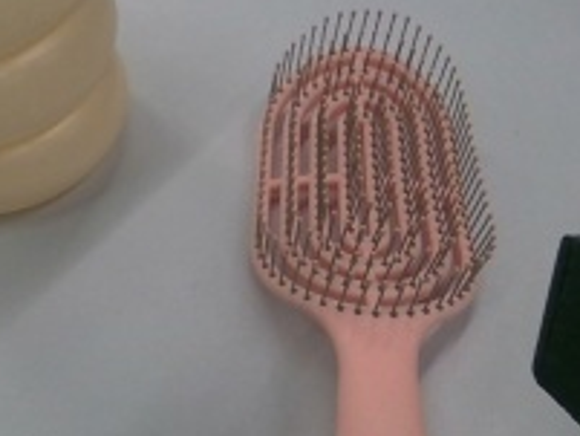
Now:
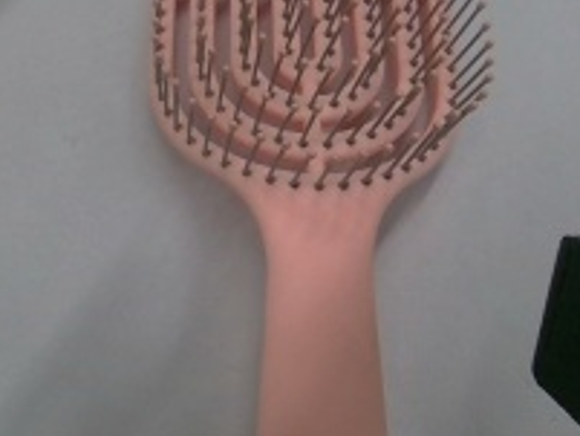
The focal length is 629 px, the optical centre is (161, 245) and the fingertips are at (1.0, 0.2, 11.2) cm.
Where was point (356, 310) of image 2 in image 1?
[407, 399]
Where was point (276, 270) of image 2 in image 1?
[344, 370]
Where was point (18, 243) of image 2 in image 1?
[145, 354]
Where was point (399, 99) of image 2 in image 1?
[431, 261]
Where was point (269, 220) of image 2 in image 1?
[339, 336]
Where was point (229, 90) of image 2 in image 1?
[309, 253]
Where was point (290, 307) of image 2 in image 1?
[354, 396]
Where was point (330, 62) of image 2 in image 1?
[380, 237]
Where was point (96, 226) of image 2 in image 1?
[206, 345]
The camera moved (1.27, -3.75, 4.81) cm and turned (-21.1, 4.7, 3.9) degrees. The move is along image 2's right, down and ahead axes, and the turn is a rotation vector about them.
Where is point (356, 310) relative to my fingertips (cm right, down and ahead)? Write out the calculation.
Same point in image 1: (407, 399)
Lens distortion: small
Without the rotation = (407, 399) rotated by (21.1, -4.7, -3.9) degrees = (347, 148)
Parallax in y = 148 − 310 = -162 px
Pixels from centre = 148 − 245 = -97 px
Depth = (focal length × move down − pixels from centre × move ahead) / parallax = (629 × (-3.75) − (-97) × 4.81) / (-162) = (-2358.75 − (-466.57)) / (-162) = -1892.18 / (-162) = 11.7 cm
Right of the camera = (x − centre x) × depth / focal length = (356 − 161) × 11.7 / 629 = 3.6 cm
Down from the camera = (y − centre y) × depth / focal length = (310 − 245) × 11.7 / 629 = 1.2 cm
Offset = (right, down, depth) − fingertips = (3.6, 1.2, 11.7) − (1.0, 0.2, 11.2) = (2.6, 1.0, 0.5) cm
Between the fingers? maybe
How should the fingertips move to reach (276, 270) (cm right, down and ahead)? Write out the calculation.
Same point in image 1: (344, 370)
Lens distortion: small
Without the rotation = (344, 370) rotated by (21.1, -4.7, -3.9) degrees = (289, 125)
Parallax in y = 125 − 270 = -145 px
Pixels from centre = 125 − 245 = -120 px
Depth = (focal length × move down − pixels from centre × move ahead) / parallax = (629 × (-3.75) − (-120) × 4.81) / (-145) = (-2358.75 − (-577.2)) / (-145) = -1781.55 / (-145) = 12.3 cm
Right of the camera = (x − centre x) × depth / focal length = (276 − 161) × 12.3 / 629 = 2.2 cm
Down from the camera = (y − centre y) × depth / focal length = (270 − 245) × 12.3 / 629 = 0.5 cm
Offset = (right, down, depth) − fingertips = (2.2, 0.5, 12.3) − (1.0, 0.2, 11.2) = (1.2, 0.3, 1.1) cm
Between the fingers? maybe
